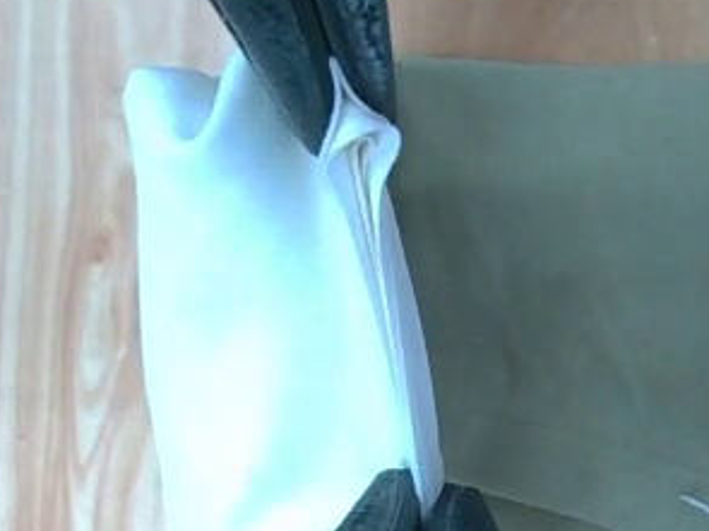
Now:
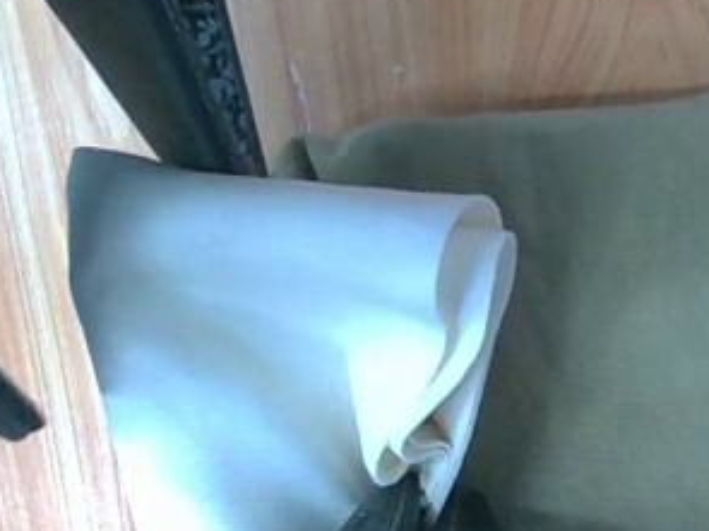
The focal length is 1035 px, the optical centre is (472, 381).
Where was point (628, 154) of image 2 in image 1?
[584, 74]
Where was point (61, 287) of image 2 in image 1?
[50, 110]
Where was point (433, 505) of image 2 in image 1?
on the gripper
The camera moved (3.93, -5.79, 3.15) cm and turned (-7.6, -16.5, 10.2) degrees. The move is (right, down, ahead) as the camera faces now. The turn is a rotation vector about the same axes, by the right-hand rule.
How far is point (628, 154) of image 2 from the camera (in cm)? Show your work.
Same point in image 1: (584, 74)
Lens distortion: small
With the camera's turn undone = (584, 74) rotated by (7.6, 16.5, -10.2) degrees = (839, -157)
Shift in y = -157 - 154 = -311 px
Pixels from centre = -157 - 381 = -538 px
Depth = (focal length · move down - pixels from centre · move ahead) / shift = (1035 · (-5.79) - (-538) · 3.15) / (-311) = (-5992.65 - (-1694.7)) / (-311) = -4297.95 / (-311) = 13.8 cm
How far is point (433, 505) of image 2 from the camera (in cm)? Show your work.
Same point in image 1: it moves with the camera, so can't triangulate
Depth by eye ≈ 13.1 cm
